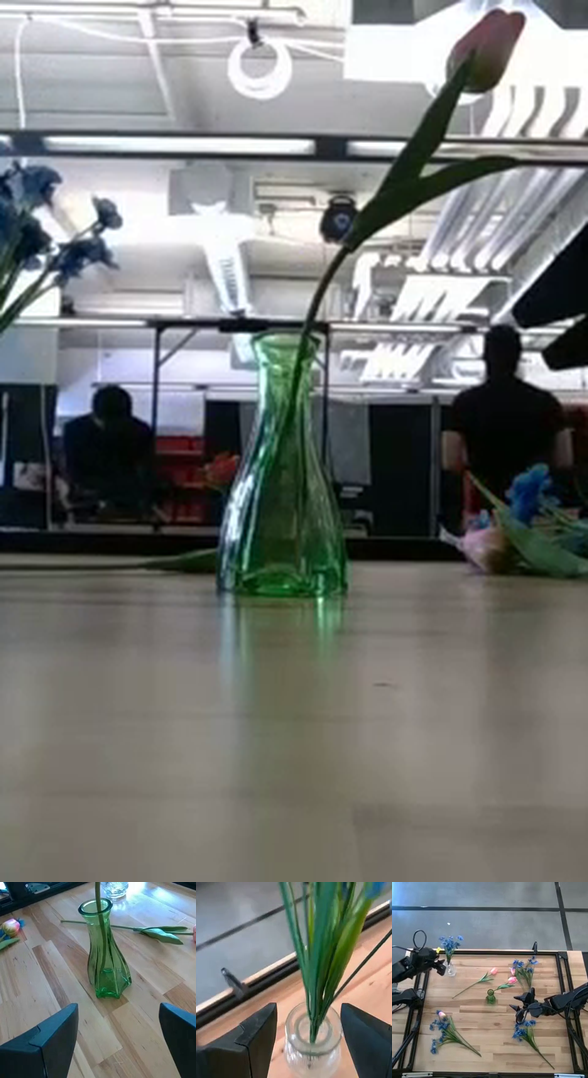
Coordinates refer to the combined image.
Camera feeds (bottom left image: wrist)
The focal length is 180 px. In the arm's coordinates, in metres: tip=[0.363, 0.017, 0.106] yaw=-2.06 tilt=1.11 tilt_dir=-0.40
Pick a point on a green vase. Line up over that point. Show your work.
Green vase: at (104, 953)
Where the gripper would land: (133, 1068)
Gap right in the picture ≈ -0.019 m
Gap up in the picture ≈ 0.112 m
Picture right, in the arm's axes = (cos(yaw), sin(yaw)) = (cos(-2.06), sin(-2.06)) = (-0.470, -0.883)
Picture up, in the arm's axes = (-sin(yaw), cos(yaw)) = (0.883, -0.470)
Move = gap right × picture right + gap up × picture up = -0.019 × (-0.470, -0.883) + 0.112 × (0.883, -0.470) = (0.108, -0.036) m
New position = tip + move = (0.363, 0.017) + (0.108, -0.036) = (0.471, -0.019) m
Distance to move = √(0.108² + (-0.036)²) = 0.114 m
Lined up before the move (within 0.02 m)? 0.114 ≥ 0.02, so no
